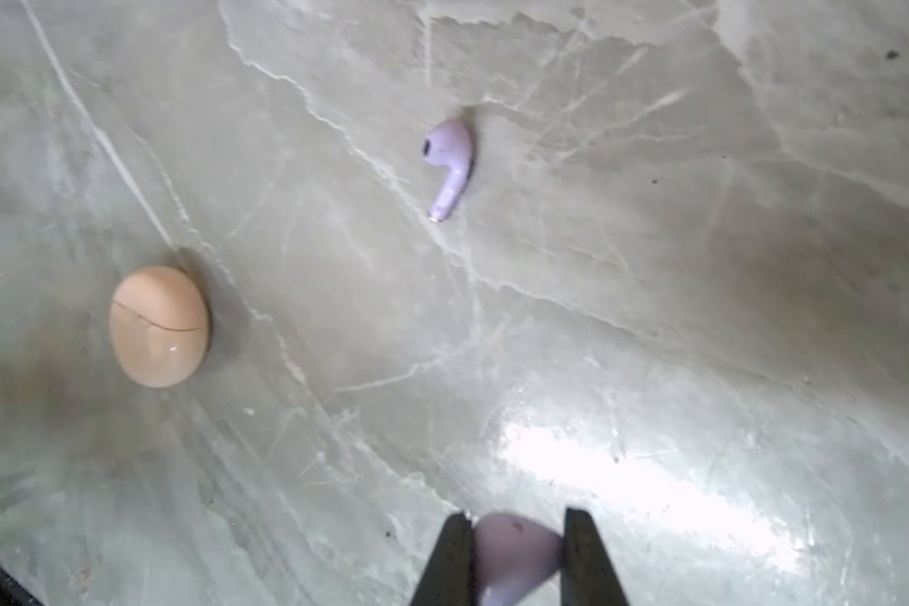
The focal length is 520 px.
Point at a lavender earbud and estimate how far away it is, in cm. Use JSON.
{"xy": [449, 143], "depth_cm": 16.7}
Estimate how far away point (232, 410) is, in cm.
23.3
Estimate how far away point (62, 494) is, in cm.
29.4
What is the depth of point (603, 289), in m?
0.162
